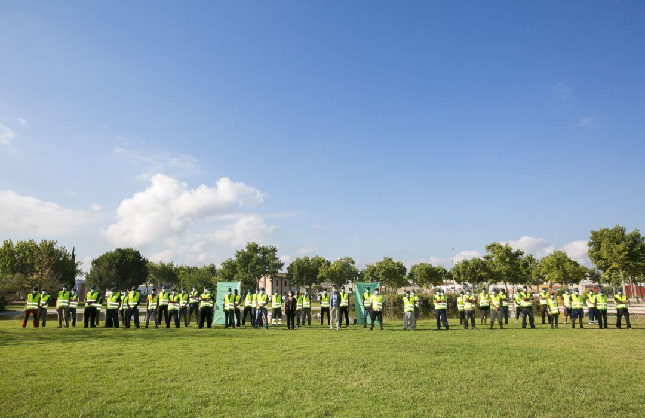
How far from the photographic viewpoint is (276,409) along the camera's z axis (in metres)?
6.05

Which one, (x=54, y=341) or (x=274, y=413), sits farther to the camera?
(x=54, y=341)

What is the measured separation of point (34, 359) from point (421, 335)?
12862 millimetres

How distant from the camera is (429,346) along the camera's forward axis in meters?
12.1

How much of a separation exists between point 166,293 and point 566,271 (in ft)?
200

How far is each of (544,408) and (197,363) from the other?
24.2 feet

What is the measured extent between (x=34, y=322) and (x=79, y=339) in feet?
26.3

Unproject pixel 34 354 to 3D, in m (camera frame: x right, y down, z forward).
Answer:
(-7.93, 3.99, 10.63)

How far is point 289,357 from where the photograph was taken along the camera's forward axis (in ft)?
34.1

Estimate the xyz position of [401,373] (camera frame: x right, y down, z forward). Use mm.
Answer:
(1722, 3573, 8406)

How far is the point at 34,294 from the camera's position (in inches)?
774

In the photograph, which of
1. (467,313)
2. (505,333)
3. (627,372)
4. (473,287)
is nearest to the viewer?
(627,372)

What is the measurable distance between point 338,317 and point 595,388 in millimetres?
13255

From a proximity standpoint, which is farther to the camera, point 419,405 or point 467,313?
point 467,313

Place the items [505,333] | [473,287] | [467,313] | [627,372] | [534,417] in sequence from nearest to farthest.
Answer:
[534,417]
[627,372]
[505,333]
[467,313]
[473,287]

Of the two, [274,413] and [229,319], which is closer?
[274,413]

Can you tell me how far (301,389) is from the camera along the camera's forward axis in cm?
713

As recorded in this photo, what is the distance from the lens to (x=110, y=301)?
1950cm

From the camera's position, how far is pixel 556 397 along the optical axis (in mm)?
6645

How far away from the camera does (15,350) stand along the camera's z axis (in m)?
11.3

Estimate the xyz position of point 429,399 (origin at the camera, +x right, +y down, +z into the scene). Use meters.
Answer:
(1.83, 3.24, 6.58)

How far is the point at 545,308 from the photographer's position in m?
22.8

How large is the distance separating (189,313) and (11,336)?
8.27 meters
